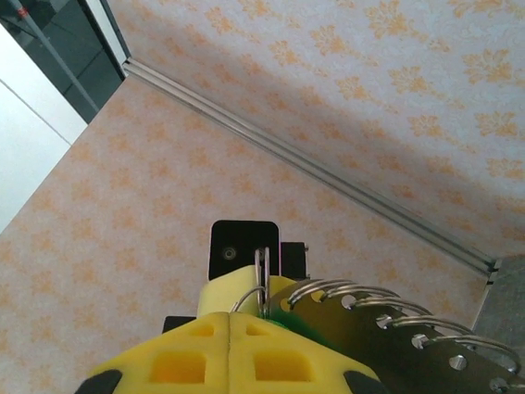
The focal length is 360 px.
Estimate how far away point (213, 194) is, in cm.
83.3
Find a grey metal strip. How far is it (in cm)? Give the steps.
Position in the image: (289, 154)
Opposite edges: (127, 61), (491, 268)
Size in pixels = √((491 - 127)² + (268 - 61)²) = 419 px
True size ≈ 95.2 cm
Depth = focal length × true size / size in pixels = 360 × 95.2 / 419 = 81.8 cm
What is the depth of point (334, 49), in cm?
50.9
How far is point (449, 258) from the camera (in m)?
0.78
